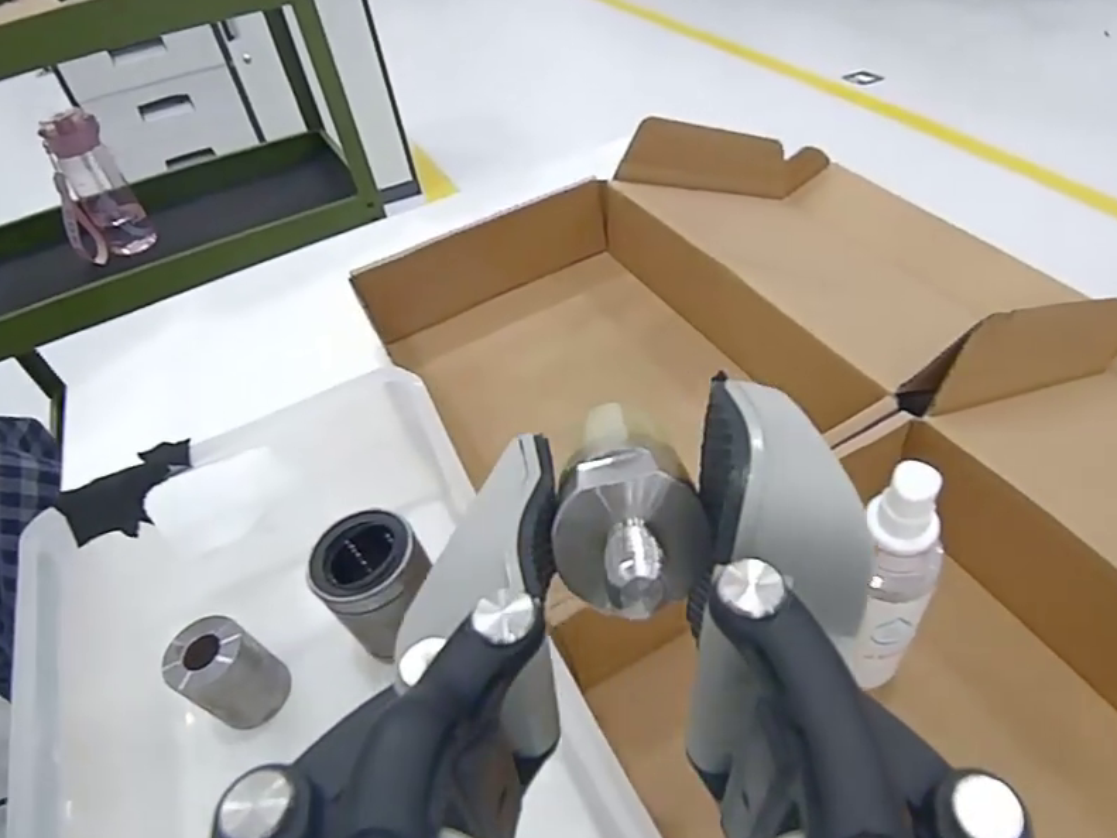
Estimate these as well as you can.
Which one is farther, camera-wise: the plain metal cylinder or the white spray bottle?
It would be the plain metal cylinder.
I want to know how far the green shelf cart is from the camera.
About 43 in from the camera.
